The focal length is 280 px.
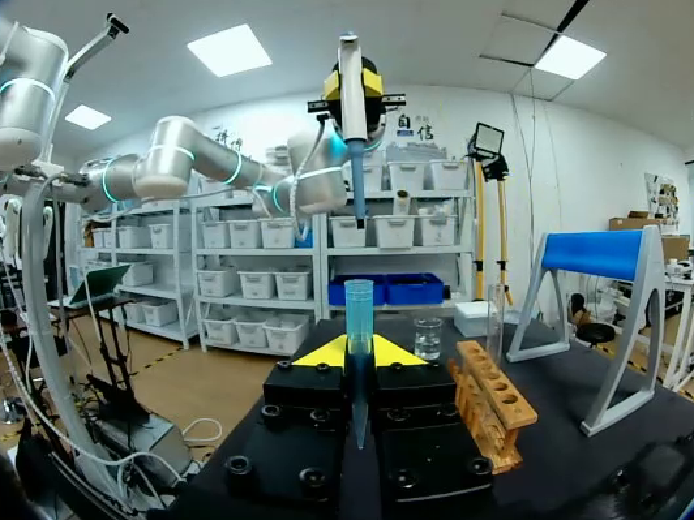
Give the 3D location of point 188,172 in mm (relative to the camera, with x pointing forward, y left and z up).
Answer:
(541, 373, 195)

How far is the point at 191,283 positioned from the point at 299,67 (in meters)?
2.451

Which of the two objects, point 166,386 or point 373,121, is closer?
point 373,121

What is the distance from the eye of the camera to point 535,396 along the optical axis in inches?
13.03

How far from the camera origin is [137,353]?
193.9cm

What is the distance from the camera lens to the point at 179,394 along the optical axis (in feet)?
4.862

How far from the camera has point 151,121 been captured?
8.718 ft

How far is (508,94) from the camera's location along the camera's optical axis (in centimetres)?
223.1

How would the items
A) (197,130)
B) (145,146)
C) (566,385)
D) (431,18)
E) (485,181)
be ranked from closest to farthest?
(566,385), (197,130), (431,18), (485,181), (145,146)

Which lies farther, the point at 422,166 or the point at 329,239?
the point at 329,239

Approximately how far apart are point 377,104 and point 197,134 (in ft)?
1.538

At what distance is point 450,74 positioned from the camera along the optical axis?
6.896ft

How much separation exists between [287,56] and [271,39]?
10.75 inches

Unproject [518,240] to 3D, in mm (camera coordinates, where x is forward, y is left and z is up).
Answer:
(2338, -1689, 167)

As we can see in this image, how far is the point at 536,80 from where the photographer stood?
1.849 m

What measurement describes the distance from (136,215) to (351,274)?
2.811 metres

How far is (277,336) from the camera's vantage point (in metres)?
2.099

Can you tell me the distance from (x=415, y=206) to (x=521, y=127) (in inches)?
66.25

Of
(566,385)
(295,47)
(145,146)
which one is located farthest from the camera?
(145,146)

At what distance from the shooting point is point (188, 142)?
513mm

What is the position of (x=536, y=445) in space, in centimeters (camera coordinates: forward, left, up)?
(22.4, -23.1, -24.2)

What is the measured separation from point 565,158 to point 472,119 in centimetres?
122.9

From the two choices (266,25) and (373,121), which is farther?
(266,25)
